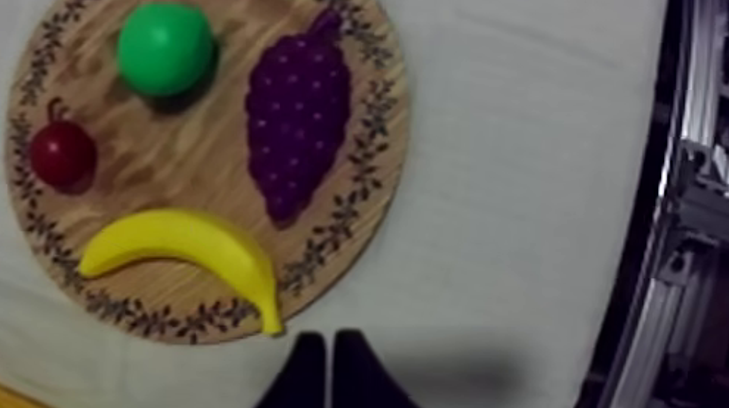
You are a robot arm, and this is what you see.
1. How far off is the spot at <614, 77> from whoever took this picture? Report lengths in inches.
14.7 in
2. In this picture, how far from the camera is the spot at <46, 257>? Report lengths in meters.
0.399 m
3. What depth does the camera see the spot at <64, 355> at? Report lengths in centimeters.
40.6 cm
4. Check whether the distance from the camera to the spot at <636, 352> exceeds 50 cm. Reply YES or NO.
NO
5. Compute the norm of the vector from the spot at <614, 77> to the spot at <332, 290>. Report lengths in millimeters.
253 mm
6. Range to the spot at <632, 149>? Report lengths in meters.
0.372 m
